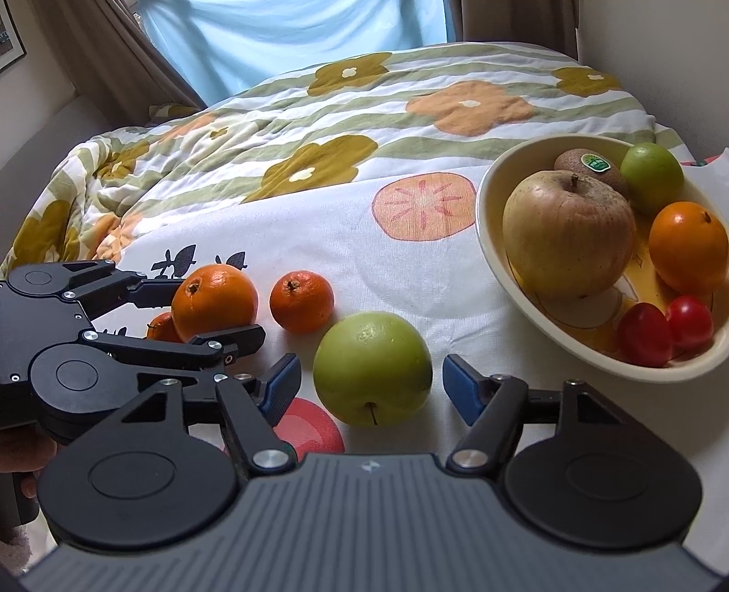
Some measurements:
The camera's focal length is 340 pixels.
Q: If objects were handed over in order from the top of the image to the bottom, which of the green apple at (x=373, y=366) or the green fruit at (x=649, y=192) would be handed over first?
A: the green fruit
Q: Does nudging the green apple at (x=373, y=366) on its left side, as the camera sees it, move it farther or closer, relative to the kiwi at (x=568, y=161)?
A: closer
Q: After a 90-degree counterclockwise rotation of the image, is the green apple at (x=373, y=366) positioned above or below the green fruit at (x=649, y=192)?
A: below
Q: Would a depth camera at this viewpoint give the green apple at (x=373, y=366) a greater depth reading than the kiwi at (x=568, y=161)?
A: no
